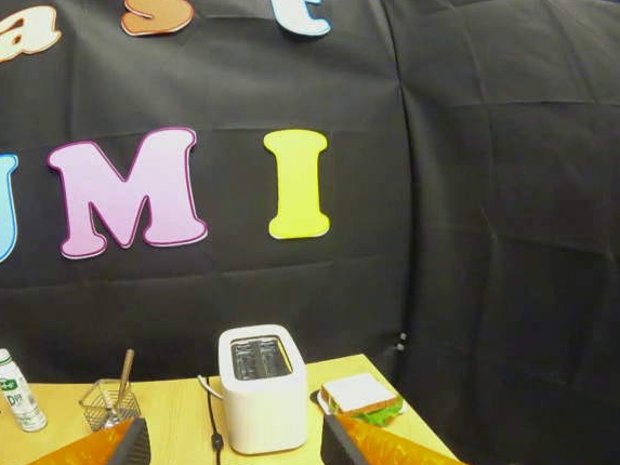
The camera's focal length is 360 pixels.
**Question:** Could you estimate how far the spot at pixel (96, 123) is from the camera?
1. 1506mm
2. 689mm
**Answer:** 2

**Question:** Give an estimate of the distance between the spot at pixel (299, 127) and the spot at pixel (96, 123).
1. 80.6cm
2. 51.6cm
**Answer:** 2

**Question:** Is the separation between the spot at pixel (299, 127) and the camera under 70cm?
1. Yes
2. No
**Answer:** 2

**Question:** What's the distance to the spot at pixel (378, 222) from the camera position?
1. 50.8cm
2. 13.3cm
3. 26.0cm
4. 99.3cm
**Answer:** 4

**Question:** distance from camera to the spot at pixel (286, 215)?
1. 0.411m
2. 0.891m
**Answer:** 2

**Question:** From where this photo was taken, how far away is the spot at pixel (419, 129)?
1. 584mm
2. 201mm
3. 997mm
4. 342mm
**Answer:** 3

